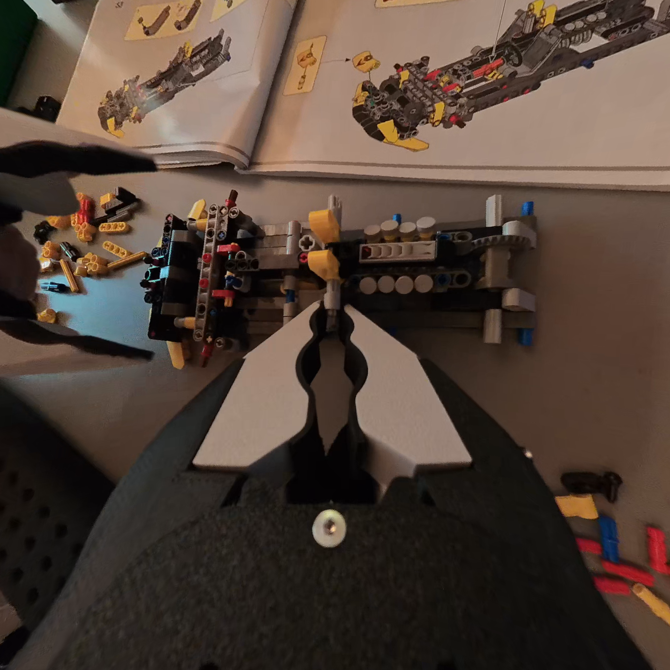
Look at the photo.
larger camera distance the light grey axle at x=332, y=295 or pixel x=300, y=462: The light grey axle at x=332, y=295
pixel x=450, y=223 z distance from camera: 0.156 metres
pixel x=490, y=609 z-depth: 0.041 metres
